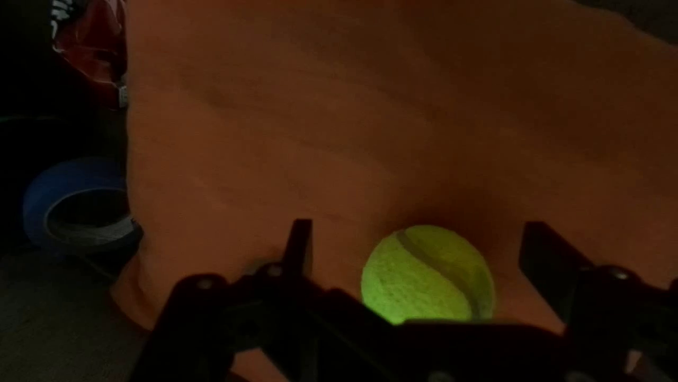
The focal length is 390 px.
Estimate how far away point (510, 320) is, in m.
0.209
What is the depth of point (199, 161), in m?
0.215
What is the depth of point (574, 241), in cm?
19.9
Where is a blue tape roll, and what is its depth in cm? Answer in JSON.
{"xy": [80, 207], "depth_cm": 36.6}
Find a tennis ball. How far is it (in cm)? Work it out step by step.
Pixel: (424, 276)
Opposite edges: (361, 276), (489, 271)
Size in pixels = √((489 − 361)² + (276 − 271)²) = 128 px
Real size ≈ 5.9 cm
Depth = focal length × real size ÷ size in pixels = 390 × 5.9 ÷ 128 = 18.0 cm
